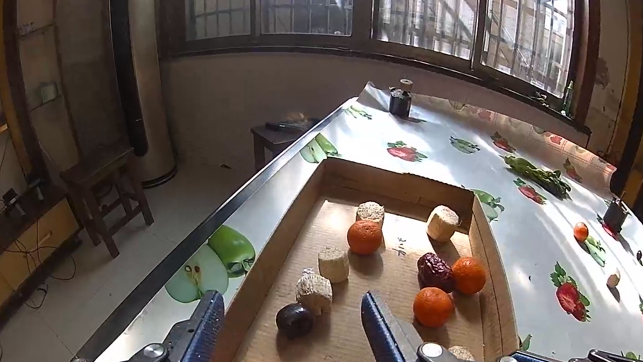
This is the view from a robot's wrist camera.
Input: How much distance separates the camera from the shallow cardboard tray located at (481, 233), in cm? Digits only.
Output: 25.7
Input: how wide is the dark plum located at (293, 319), more than 4.7 centimetres?
Output: no
Input: Can you tell me whether the stool located at (99, 165) or the dark plum located at (293, 319) is closer to the camera?
Output: dark plum
Input: Let me know the depth of the dark date located at (433, 270). Answer in cm. Digits only.
Output: 21.6
